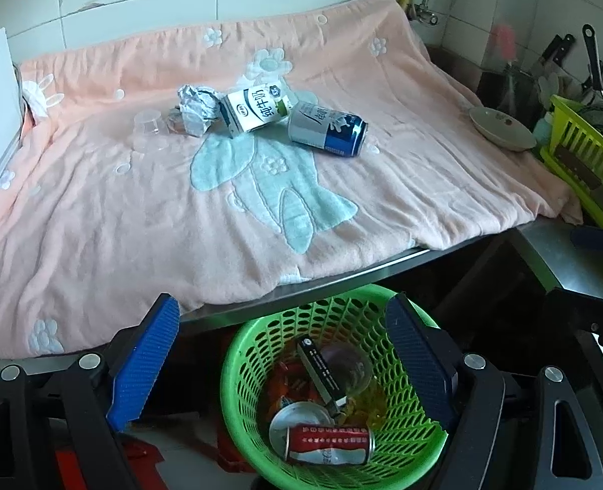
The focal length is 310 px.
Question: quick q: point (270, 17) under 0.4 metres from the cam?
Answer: no

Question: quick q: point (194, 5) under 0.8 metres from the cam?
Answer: yes

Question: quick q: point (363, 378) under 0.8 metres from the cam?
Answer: yes

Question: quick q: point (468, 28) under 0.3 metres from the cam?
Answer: no

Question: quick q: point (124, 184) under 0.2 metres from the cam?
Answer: no

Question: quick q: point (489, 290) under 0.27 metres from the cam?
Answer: no

